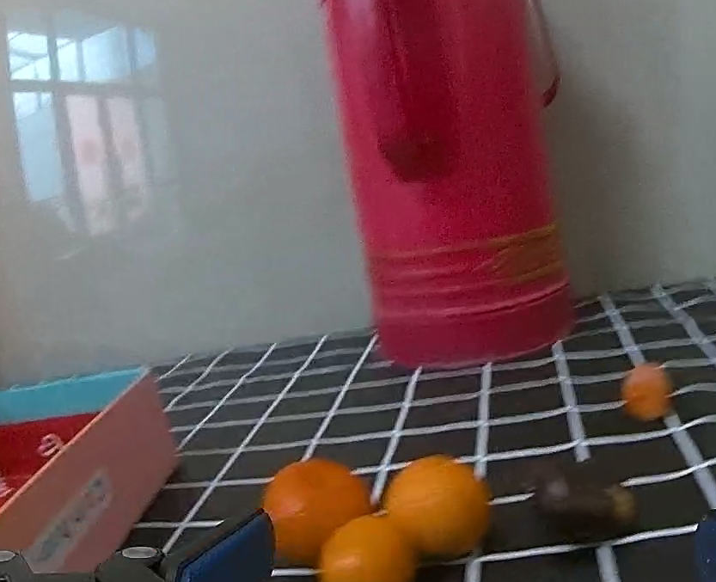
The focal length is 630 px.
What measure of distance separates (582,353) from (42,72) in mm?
593

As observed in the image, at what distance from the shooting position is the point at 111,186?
23.62 inches

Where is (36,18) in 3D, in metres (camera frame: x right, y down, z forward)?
(-0.358, -0.295, 0.586)

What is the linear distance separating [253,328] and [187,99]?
22.3 centimetres

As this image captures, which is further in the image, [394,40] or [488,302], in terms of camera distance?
[488,302]

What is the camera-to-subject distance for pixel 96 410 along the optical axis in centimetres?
34.9

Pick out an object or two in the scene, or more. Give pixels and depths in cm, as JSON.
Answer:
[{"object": "flask", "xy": [454, 153], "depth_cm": 38.3}]

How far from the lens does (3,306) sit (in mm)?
656

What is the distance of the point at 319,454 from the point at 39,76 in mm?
525

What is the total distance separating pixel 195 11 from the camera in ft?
1.80

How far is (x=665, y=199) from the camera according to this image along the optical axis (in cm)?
49.3

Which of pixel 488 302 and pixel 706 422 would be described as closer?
pixel 706 422

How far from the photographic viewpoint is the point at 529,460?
0.885ft

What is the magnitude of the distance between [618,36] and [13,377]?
0.72 m

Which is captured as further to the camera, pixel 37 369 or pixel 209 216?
pixel 37 369

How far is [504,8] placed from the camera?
0.38 m

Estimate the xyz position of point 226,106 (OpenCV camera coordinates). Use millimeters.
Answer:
(-123, -167, 560)

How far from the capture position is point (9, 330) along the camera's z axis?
0.66 meters
